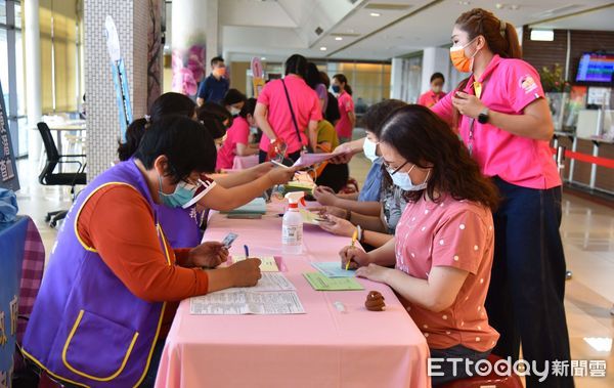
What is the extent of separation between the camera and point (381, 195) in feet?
10.1

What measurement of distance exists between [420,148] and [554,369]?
1096mm

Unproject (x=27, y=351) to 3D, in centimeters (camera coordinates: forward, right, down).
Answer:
(179, -80, 45)

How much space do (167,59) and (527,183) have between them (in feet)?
75.5

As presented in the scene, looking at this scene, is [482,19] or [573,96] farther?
[573,96]

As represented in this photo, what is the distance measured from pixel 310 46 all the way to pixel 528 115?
56.2ft

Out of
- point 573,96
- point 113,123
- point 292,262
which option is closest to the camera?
point 292,262

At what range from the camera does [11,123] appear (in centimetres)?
1148

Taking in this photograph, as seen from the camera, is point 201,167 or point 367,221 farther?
point 367,221

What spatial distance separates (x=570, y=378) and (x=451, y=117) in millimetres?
1195

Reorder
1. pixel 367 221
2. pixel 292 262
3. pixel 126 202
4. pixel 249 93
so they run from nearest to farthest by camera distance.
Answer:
pixel 126 202, pixel 292 262, pixel 367 221, pixel 249 93

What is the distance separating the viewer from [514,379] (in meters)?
1.88

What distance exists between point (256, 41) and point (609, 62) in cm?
1156

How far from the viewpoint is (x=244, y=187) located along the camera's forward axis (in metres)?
2.73

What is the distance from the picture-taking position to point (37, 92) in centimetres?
1131

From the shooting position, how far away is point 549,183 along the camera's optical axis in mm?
2277

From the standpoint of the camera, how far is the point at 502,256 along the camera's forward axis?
244cm

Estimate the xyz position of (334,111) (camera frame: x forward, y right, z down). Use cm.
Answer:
(732, 32, -97)

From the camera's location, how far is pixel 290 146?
5176 millimetres

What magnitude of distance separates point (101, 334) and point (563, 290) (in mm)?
1691

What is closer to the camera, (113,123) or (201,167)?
(201,167)

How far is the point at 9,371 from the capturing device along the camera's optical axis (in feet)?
6.77

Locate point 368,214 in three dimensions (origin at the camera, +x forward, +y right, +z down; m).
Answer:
(3.11, 0.31, 0.10)
